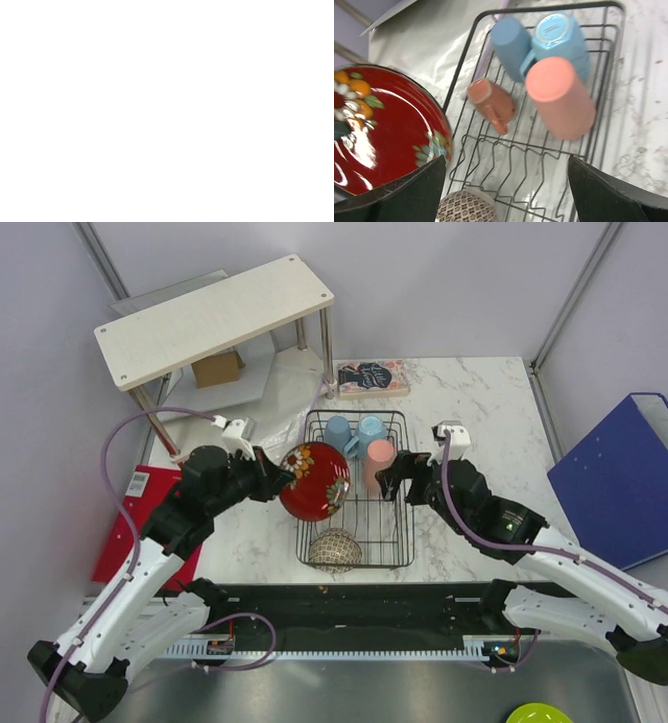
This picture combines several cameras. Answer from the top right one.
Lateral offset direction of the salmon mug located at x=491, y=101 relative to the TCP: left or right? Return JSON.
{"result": "left"}

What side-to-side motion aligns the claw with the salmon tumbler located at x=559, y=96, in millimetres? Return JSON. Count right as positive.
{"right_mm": 60}

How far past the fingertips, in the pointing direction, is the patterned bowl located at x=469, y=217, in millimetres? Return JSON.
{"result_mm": 20}

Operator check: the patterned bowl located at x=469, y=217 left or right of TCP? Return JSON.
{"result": "left"}

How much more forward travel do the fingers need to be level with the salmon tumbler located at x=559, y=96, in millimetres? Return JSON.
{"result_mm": 108}

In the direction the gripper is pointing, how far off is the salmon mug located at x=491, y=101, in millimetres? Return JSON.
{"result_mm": 181}

